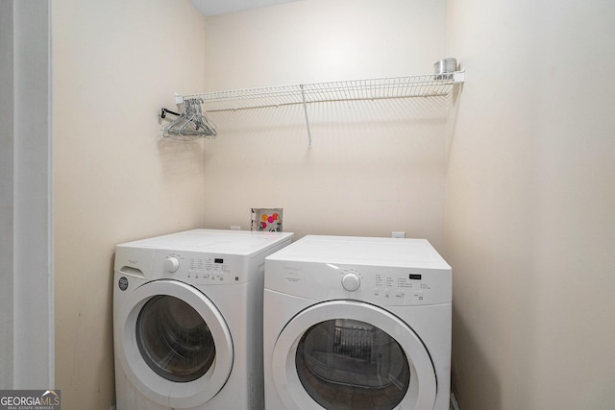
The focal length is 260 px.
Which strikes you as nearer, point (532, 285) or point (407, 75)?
point (532, 285)

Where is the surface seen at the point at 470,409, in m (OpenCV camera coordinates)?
(0.75, 0.95, 1.18)

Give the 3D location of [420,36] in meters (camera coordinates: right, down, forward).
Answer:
(0.72, -1.08, 1.64)

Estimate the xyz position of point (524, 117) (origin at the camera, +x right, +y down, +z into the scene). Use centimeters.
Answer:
(65, -26, 77)

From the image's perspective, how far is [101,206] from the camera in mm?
1248

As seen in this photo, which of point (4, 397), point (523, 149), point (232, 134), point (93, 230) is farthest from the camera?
point (232, 134)

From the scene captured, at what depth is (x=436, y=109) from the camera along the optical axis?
164 centimetres

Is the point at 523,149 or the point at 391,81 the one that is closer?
the point at 523,149

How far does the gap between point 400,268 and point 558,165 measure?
527 millimetres

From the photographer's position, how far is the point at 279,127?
6.17 ft

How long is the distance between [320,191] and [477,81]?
1048mm

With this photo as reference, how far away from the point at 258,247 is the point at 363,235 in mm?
784

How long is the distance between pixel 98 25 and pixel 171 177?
83 centimetres

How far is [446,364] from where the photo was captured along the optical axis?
887 millimetres

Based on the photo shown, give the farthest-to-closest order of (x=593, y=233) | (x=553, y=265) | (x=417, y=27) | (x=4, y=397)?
1. (x=417, y=27)
2. (x=553, y=265)
3. (x=593, y=233)
4. (x=4, y=397)

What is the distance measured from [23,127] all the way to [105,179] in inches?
42.9

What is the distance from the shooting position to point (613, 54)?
1.54 ft

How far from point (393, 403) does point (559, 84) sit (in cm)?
115

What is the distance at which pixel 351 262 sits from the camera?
3.25ft

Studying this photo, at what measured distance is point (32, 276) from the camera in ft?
1.20

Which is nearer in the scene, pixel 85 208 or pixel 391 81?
pixel 85 208

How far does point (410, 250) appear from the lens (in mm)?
1233

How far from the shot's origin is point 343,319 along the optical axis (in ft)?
3.34
